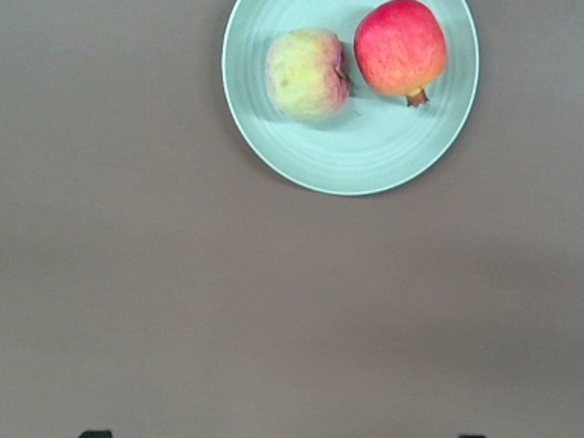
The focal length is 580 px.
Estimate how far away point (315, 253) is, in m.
0.58
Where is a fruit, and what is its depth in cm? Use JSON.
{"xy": [401, 41], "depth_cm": 45.8}
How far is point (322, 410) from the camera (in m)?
0.63
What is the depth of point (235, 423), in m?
0.64
